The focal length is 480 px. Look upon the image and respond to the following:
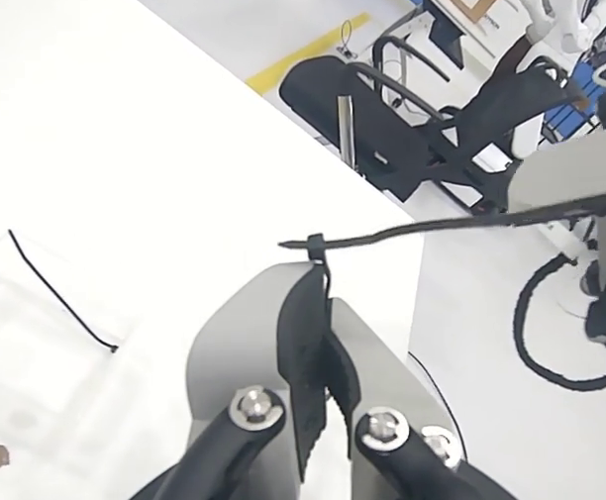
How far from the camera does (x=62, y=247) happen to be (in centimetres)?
35.0

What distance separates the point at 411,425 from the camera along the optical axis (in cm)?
8.8

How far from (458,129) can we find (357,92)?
34.5 centimetres

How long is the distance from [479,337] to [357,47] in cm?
261.4

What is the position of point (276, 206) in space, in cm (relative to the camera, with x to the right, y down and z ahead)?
(-2.8, -4.8, 53.9)

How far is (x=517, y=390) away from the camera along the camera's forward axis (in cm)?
188.8

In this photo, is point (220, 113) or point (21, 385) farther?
point (220, 113)

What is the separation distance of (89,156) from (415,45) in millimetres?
2065

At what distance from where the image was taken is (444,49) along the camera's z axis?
2.25 metres

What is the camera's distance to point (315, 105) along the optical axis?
3.931 feet

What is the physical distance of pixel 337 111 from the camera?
115.1 centimetres

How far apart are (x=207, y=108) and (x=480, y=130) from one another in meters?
1.03

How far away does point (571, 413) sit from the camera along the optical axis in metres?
1.98

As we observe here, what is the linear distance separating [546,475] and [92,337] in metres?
1.83

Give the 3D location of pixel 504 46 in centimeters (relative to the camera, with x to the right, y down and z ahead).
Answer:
(88.6, -89.9, 212.8)

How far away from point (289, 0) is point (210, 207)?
12.259ft

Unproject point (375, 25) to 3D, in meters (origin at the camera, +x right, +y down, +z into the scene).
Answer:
(0.647, -1.990, 4.361)

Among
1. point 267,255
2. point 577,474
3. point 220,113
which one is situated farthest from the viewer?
point 577,474

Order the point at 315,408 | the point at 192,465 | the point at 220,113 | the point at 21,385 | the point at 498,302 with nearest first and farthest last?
the point at 192,465 → the point at 315,408 → the point at 21,385 → the point at 220,113 → the point at 498,302

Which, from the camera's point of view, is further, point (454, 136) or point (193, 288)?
point (454, 136)

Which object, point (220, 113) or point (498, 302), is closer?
point (220, 113)

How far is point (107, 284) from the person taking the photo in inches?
13.75

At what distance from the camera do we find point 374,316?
0.50 meters
